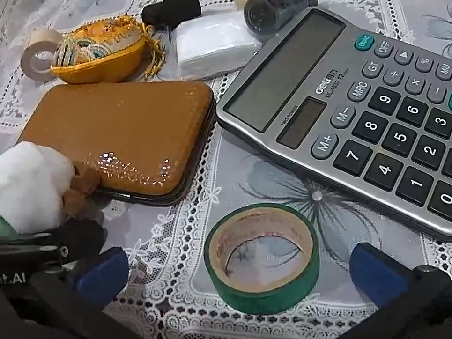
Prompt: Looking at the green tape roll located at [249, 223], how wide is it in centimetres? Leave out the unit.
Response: 4.6

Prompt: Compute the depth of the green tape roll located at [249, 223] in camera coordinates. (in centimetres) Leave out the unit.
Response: 15.5

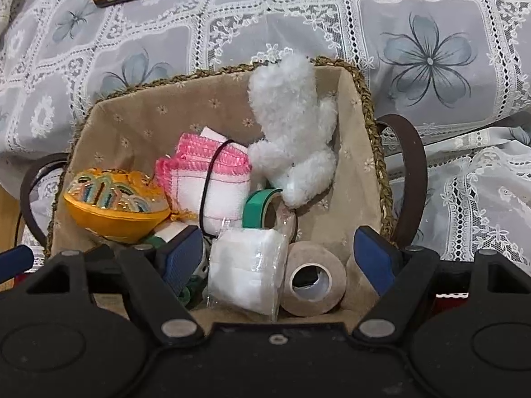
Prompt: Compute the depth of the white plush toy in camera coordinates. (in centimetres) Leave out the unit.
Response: 24.1

